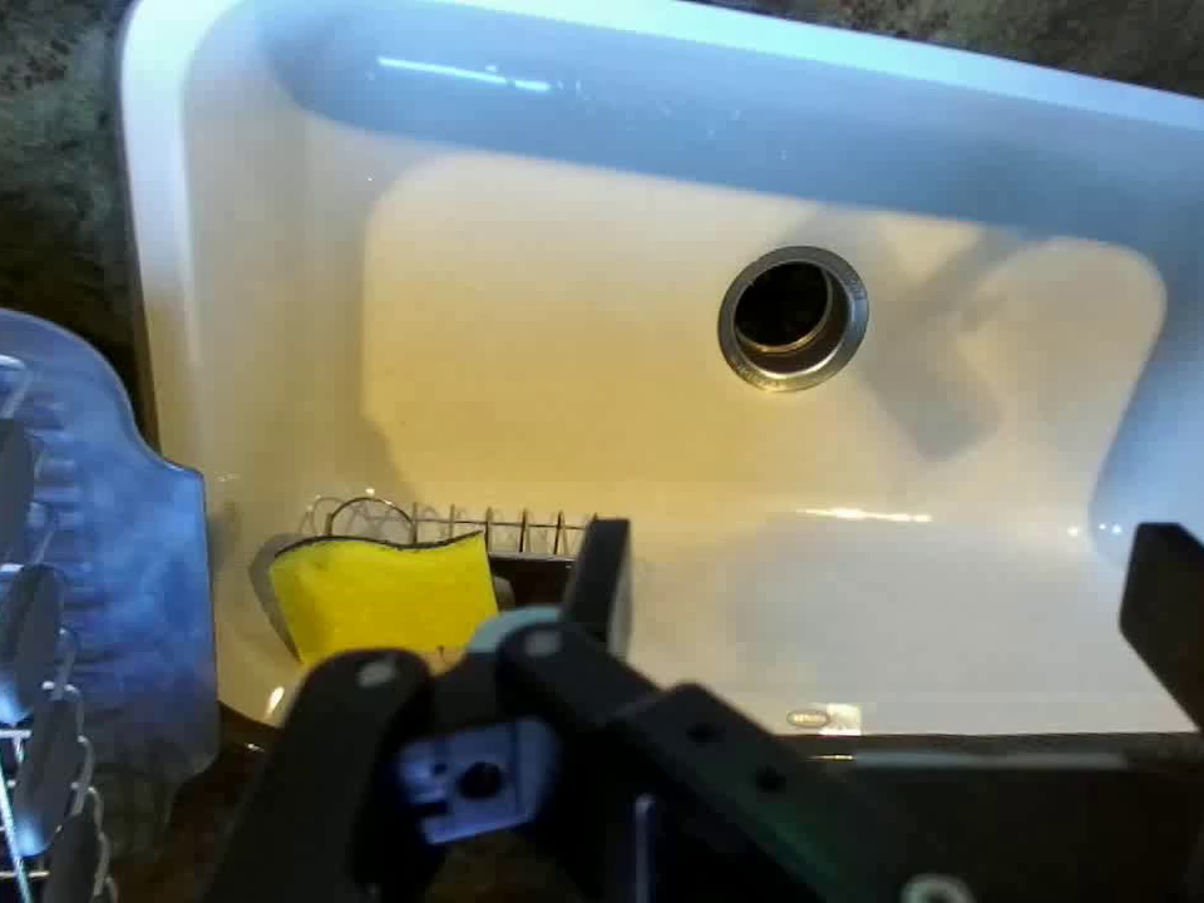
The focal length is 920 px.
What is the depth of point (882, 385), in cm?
71.4
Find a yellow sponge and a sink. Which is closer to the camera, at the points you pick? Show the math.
Yellow sponge: pixel (383, 595), depth ≈ 54.1 cm
Sink: pixel (771, 477), depth ≈ 73.5 cm
Comparison: 54.1 < 73.5
Answer: yellow sponge
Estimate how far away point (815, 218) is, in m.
0.62
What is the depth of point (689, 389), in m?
0.68
